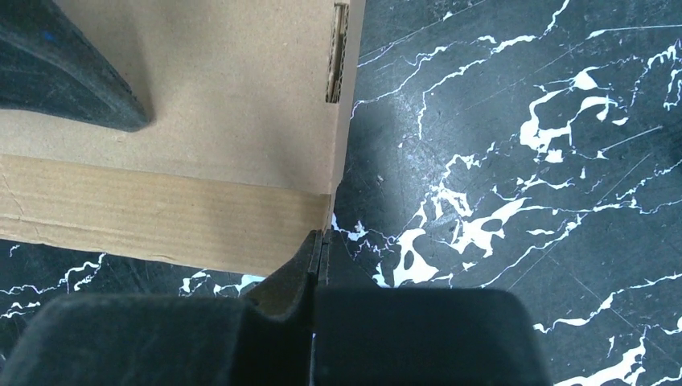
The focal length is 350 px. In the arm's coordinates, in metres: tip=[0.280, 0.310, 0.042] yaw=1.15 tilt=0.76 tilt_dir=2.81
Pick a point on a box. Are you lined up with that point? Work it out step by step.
Box: pixel (202, 190)
Spot straight below the gripper: (329, 226)
Error right in the picture ≈ -0.060 m
Error up in the picture ≈ 0.019 m
Picture right, in the arm's axes = (cos(yaw), sin(yaw)) = (cos(1.15), sin(1.15)) = (0.408, 0.913)
Picture up, in the arm's axes = (-sin(yaw), cos(yaw)) = (-0.913, 0.408)
Move = error right × picture right + error up × picture up = -0.060 × (0.408, 0.913) + 0.019 × (-0.913, 0.408) = (-0.042, -0.047) m
Goal = tip + move = (0.280, 0.310) + (-0.042, -0.047) = (0.238, 0.263) m
Length of the move = √((-0.042)² + (-0.047)²) = 0.063 m
Lined up (within 0.02 m)? 0.063 ≥ 0.02, so no
